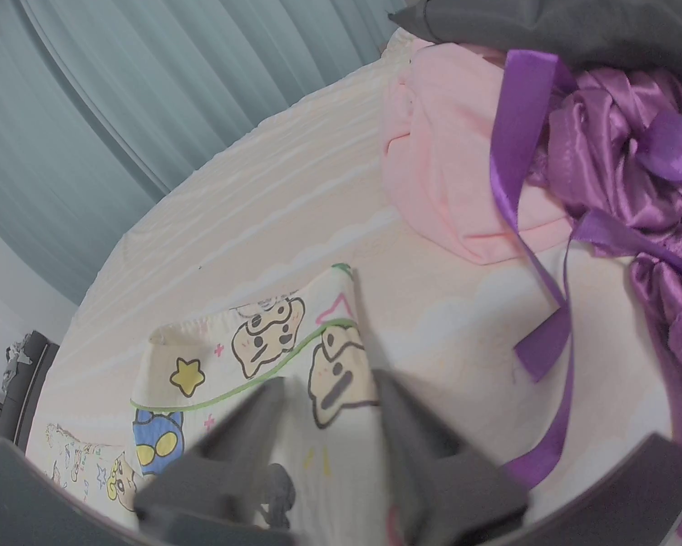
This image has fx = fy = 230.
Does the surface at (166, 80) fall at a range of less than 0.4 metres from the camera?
Nope
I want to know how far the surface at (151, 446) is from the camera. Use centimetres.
8.6 centimetres
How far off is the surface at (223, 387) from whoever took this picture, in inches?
4.3 inches
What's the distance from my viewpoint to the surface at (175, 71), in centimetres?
68.6 centimetres
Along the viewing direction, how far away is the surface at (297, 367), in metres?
0.089 metres
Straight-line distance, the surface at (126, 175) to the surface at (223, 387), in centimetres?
149.6 centimetres
